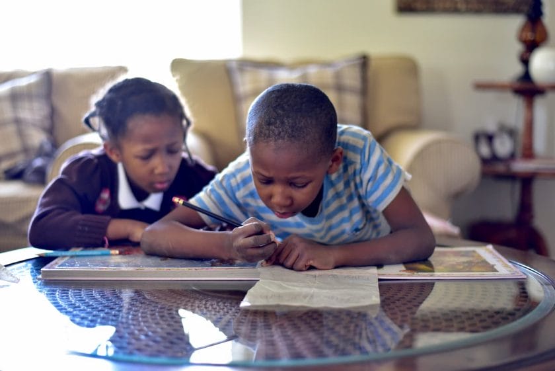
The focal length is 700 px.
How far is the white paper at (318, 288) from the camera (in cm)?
93.7
